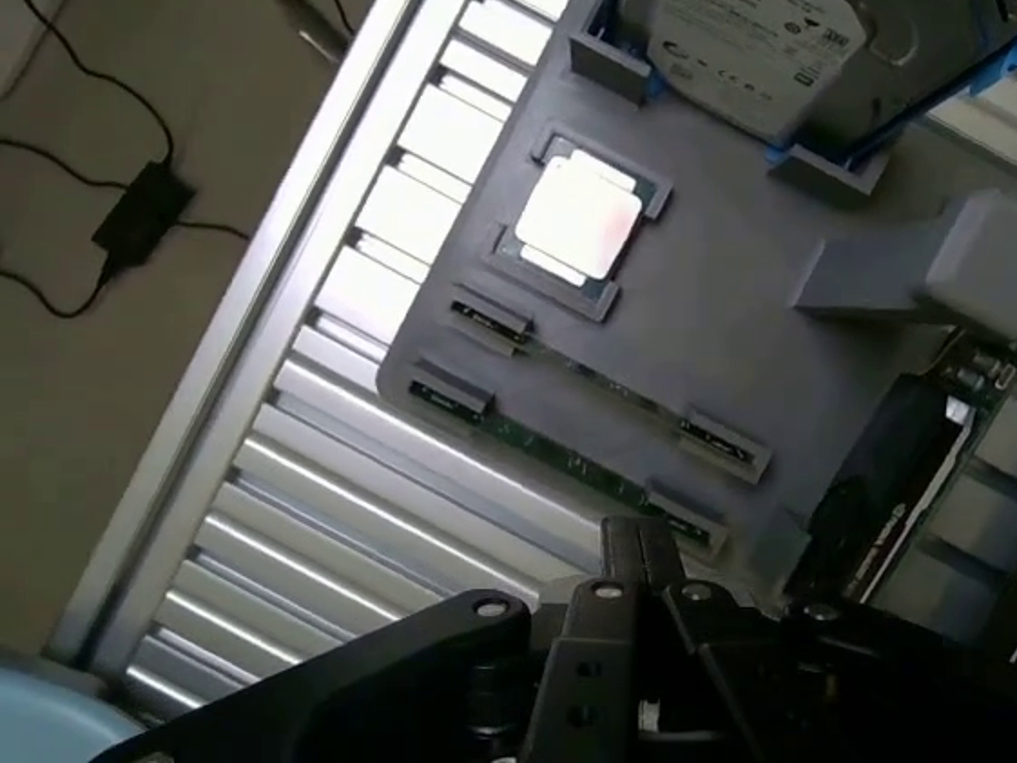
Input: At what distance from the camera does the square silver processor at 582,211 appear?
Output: approximately 11.3 inches
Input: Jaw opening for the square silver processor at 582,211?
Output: approximately 1.7 inches
